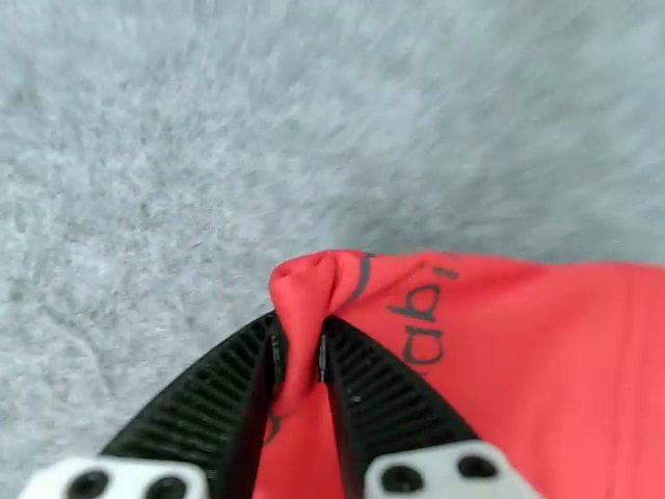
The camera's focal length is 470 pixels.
**Given the surface at <422, 332> and the surface at <293, 202>, return the one closer to the camera. Tell me briefly.**
Looks like the surface at <422, 332>.

**Which one is more in the foreground, the surface at <88, 238> or the surface at <269, 349>? Answer in a sentence.**
The nearer one is the surface at <269, 349>.

**Find the distance between the surface at <104, 126> and the camera. In mm, please. Answer in a sentence.**
It's 150 mm away.

**Which object, the surface at <118, 66> or the surface at <211, 455>, has more distance to the camera? Answer in a sentence.**
I think the surface at <118, 66>.

**How far do you reckon the surface at <211, 455> is from the surface at <269, 349> (mm)? Answer in a sentence.**
I'd say 36 mm.

**If you stretched a string from the surface at <104, 126> straight to the surface at <118, 66>, how long would it be (mm)? Tell me briefly.**
Somewhere around 19 mm.

